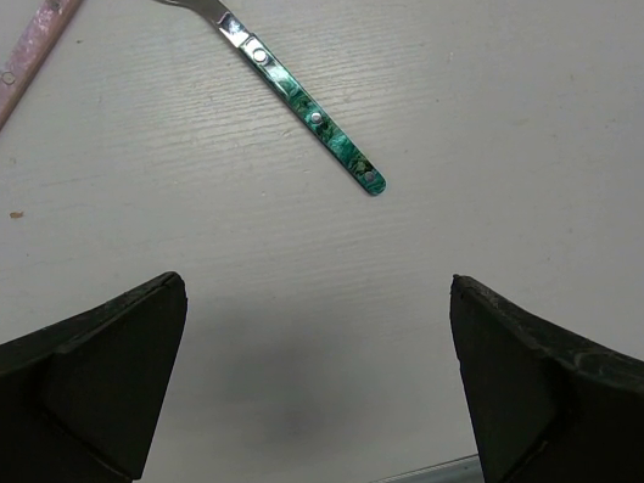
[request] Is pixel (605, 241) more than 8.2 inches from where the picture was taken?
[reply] Yes
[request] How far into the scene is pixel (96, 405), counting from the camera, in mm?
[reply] 96 millimeters
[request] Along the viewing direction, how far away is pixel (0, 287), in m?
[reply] 0.268 meters
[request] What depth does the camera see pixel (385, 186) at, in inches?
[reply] 11.2 inches
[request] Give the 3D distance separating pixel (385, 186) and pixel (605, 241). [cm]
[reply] 15.6 centimeters
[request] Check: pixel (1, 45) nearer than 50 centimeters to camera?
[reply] Yes
